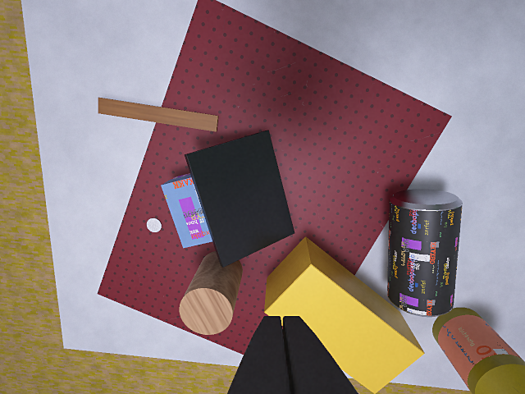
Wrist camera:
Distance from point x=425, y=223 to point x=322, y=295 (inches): 4.7
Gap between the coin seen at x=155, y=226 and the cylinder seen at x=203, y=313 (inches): 2.5
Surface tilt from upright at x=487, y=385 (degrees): 35
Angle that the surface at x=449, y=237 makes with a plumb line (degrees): 68
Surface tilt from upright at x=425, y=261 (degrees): 72
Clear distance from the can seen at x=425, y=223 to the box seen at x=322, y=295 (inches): 0.5
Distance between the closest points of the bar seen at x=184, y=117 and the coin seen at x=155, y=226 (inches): 4.5
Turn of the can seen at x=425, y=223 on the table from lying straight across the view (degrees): 85
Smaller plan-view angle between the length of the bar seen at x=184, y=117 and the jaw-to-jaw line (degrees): 8
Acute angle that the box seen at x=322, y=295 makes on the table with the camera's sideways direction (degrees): 39
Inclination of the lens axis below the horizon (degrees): 74
